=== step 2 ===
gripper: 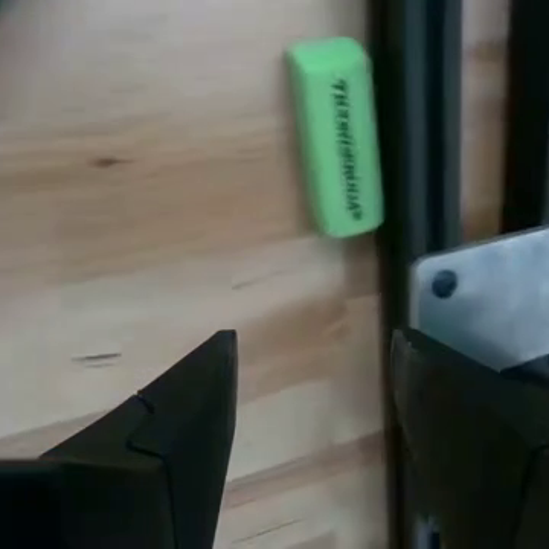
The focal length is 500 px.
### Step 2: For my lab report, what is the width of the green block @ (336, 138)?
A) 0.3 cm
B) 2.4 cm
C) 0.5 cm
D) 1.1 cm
B

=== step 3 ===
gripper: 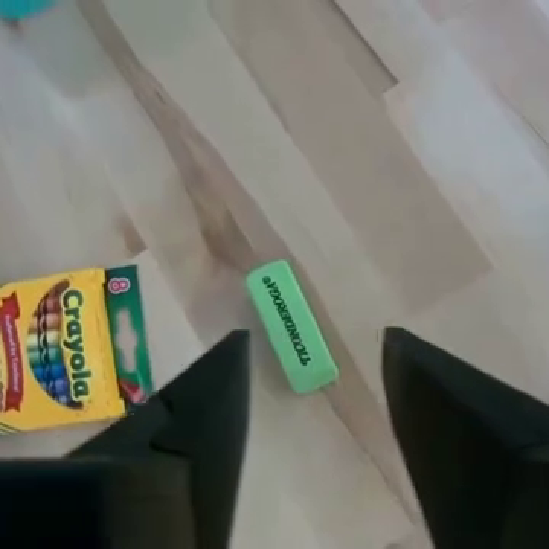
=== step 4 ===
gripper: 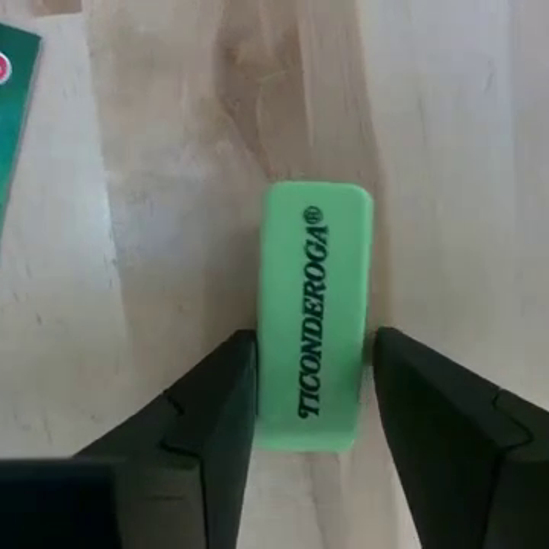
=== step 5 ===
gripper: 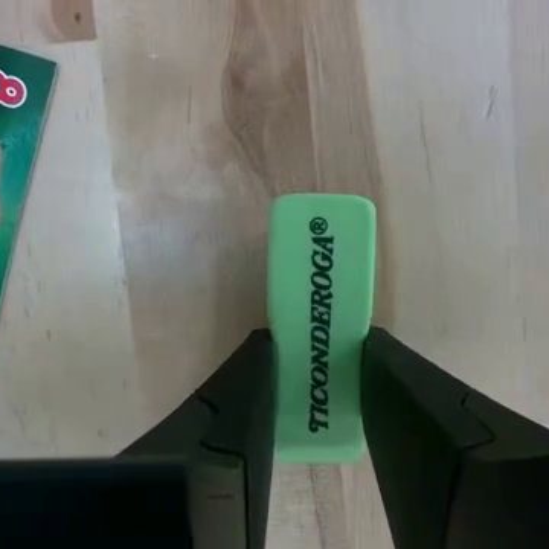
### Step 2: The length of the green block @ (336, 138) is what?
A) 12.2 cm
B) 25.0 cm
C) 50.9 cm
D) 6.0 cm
D

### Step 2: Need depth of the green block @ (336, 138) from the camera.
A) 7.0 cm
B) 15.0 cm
B

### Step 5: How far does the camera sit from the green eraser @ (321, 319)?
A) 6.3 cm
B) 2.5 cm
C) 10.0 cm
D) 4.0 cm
C

